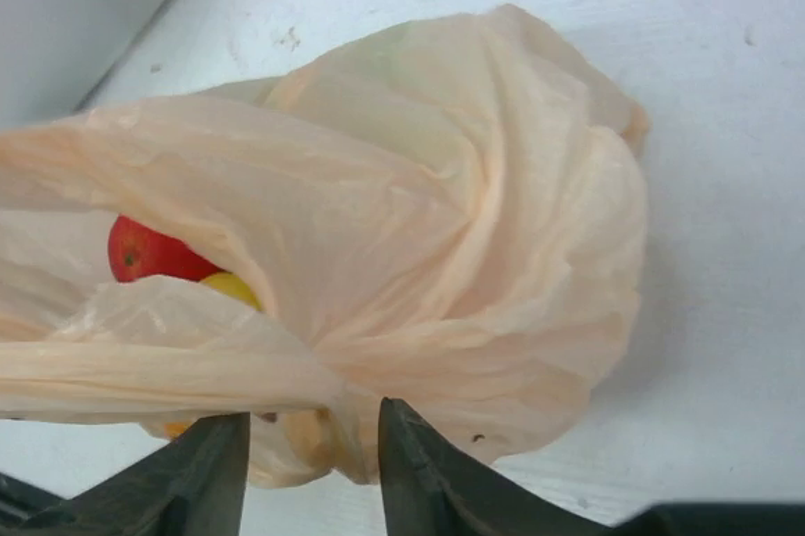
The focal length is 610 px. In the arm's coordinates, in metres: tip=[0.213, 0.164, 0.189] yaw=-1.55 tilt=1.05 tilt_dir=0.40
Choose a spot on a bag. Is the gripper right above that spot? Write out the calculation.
Bag: at (434, 208)
Where the gripper would land: (311, 406)
Offset right in the image ~ 0.003 m
Offset up in the image ~ 0.066 m
Image right, in the arm's axes = (cos(yaw), sin(yaw)) = (cos(-1.55), sin(-1.55)) = (0.021, -1.000)
Image up, in the arm's axes = (-sin(yaw), cos(yaw)) = (1.000, 0.021)
Move = offset right * image right + offset up * image up = 0.003 * (0.021, -1.000) + 0.066 * (1.000, 0.021) = (0.066, -0.002) m
Goal = tip + move = (0.213, 0.164) + (0.066, -0.002) = (0.279, 0.162) m
Distance to move = sqrt(0.066**2 + (-0.002)**2) = 0.066 m
Lined up (within 0.02 m)? 0.066 >= 0.02, so no
